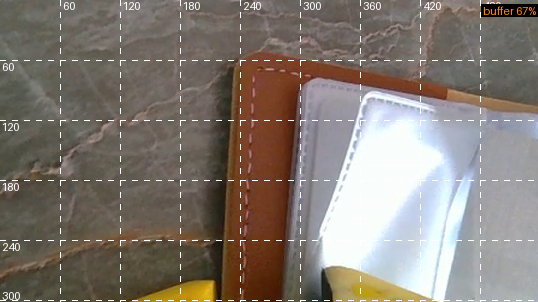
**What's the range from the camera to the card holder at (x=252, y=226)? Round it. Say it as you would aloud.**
Nine centimetres

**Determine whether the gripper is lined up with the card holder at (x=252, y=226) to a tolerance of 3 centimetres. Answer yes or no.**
Yes

